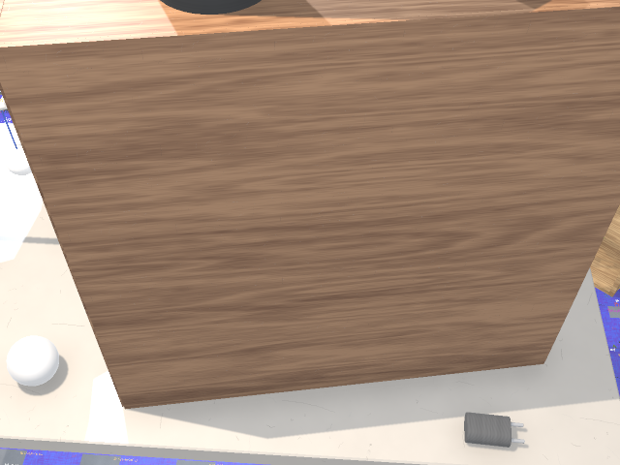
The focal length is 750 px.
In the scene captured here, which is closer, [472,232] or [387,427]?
[472,232]

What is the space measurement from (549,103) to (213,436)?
1.653ft

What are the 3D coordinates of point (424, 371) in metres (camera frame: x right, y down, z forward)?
(0.133, 0.161, 0.869)

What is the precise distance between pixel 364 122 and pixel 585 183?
219 millimetres

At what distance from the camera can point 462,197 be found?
64.5 cm

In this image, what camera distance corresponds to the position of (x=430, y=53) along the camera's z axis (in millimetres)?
525

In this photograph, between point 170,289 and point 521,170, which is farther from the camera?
point 170,289

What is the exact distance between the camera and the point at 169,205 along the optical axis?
1.995 ft

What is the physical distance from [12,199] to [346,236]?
0.601 metres

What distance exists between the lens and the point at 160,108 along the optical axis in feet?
1.746

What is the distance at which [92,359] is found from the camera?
2.922ft

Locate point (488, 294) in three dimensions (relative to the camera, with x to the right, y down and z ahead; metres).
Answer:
(0.182, 0.063, 0.763)

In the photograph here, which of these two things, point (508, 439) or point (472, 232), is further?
point (508, 439)

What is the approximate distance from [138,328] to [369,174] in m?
0.286

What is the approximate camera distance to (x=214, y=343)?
770mm

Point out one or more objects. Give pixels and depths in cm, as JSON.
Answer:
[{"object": "plug", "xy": [489, 429], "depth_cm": 81.4}]

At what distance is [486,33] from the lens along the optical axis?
1.699 ft

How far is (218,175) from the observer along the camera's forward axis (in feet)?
1.933
